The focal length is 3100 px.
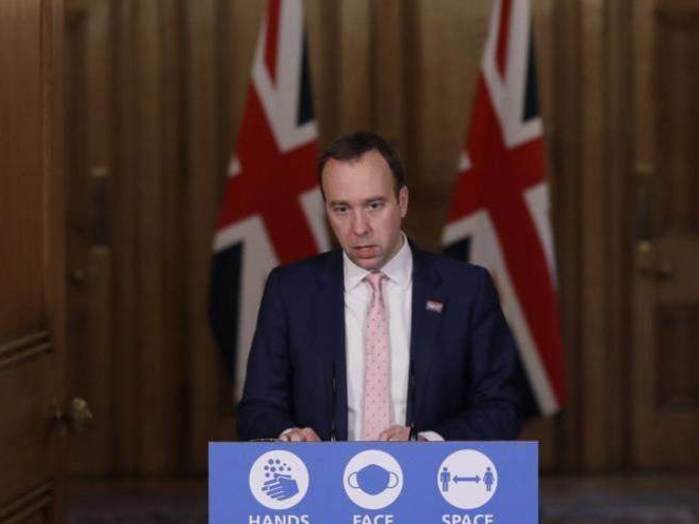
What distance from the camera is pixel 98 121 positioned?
12158 mm

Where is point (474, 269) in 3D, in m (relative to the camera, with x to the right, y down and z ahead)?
(0.24, 0.01, 5.92)

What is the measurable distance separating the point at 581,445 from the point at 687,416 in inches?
17.4

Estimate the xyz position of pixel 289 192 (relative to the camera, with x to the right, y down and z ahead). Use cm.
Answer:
(-22, -26, 1147)

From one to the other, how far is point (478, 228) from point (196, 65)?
1.35 metres

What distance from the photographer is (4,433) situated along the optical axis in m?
6.14

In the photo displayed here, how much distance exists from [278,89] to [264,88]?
66 mm

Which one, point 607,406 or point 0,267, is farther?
point 607,406

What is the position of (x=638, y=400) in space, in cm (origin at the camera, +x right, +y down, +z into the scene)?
(116, 56, 1244)

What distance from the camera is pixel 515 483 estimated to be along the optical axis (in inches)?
181

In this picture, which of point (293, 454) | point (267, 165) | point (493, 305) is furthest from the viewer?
point (267, 165)

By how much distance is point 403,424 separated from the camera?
575 centimetres

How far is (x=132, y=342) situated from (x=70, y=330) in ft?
0.84

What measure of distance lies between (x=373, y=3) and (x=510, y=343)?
629 centimetres

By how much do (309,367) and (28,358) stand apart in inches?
36.5

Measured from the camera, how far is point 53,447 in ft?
22.3

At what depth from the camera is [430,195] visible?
1218cm

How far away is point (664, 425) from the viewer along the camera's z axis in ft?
40.8

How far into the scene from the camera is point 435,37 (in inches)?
476

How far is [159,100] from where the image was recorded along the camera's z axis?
477 inches

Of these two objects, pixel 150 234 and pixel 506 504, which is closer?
pixel 506 504

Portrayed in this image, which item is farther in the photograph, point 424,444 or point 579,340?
point 579,340

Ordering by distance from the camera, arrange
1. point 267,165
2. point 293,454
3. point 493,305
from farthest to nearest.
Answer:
point 267,165, point 493,305, point 293,454
